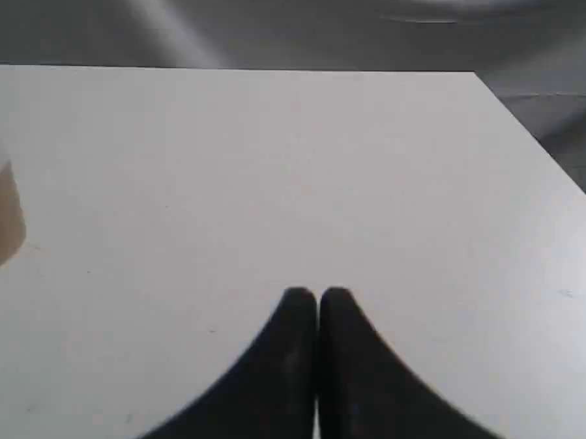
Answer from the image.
is the spot at <240, 432> behind the spot at <229, 130> depth-wise No.
I'd like the distance from the camera to the spot at <206, 414>. (Unit: centimeters) 7.1 cm.
What is the true 3D distance from the spot at <236, 264> to the spot at <202, 436>? (Unit: centimeters) 33.9 cm.
Let me know the depth of the spot at <202, 436>. (Unit: centimeters) 6.5 cm.
Which is the closer of the two, the spot at <88, 127> or the spot at <236, 264>? The spot at <236, 264>.
